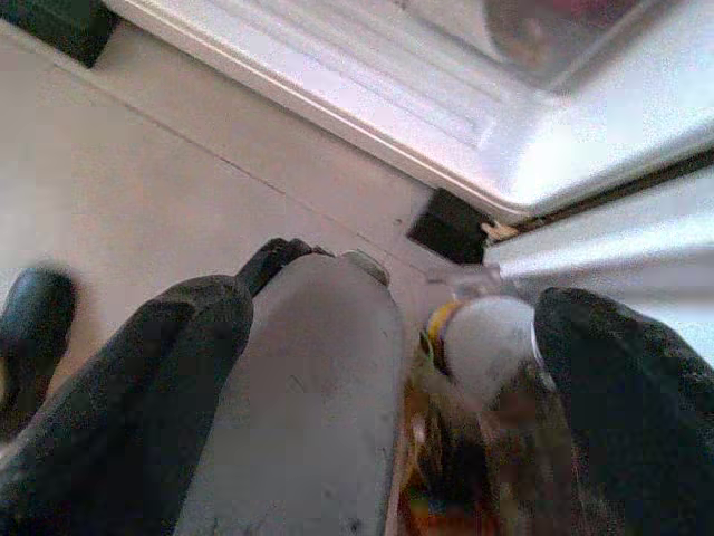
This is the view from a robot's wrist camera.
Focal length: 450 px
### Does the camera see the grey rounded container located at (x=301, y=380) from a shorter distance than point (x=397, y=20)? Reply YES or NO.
YES

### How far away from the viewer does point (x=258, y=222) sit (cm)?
Looks like 54.6 centimeters.

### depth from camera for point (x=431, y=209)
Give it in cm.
Roughly 49.5 centimeters.

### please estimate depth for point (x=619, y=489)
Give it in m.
Its depth is about 0.074 meters.

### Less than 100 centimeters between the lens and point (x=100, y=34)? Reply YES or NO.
YES

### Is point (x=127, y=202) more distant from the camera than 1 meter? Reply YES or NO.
NO

